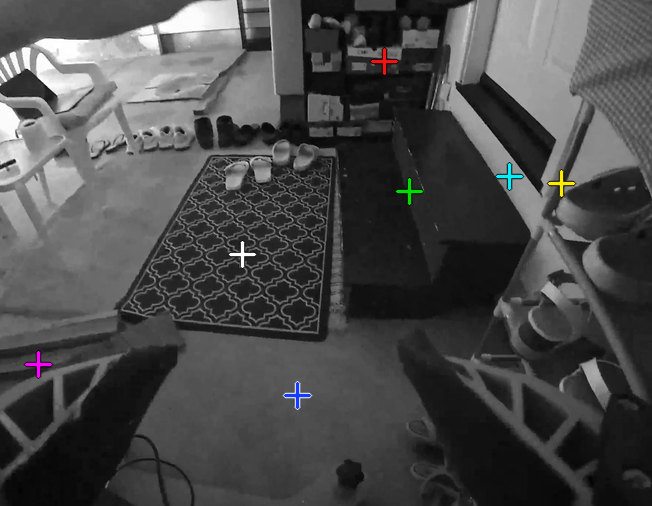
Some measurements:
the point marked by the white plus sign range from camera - 145.0 centimetres
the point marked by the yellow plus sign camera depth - 47.1 centimetres
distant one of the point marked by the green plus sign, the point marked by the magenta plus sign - The point marked by the green plus sign
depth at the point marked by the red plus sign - 183.3 centimetres
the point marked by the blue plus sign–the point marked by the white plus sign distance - 64.3 centimetres
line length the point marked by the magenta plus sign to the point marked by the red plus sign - 200.3 centimetres
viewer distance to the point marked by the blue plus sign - 102.6 centimetres
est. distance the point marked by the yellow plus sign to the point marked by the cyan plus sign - 80.0 centimetres
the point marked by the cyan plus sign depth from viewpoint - 119.6 centimetres
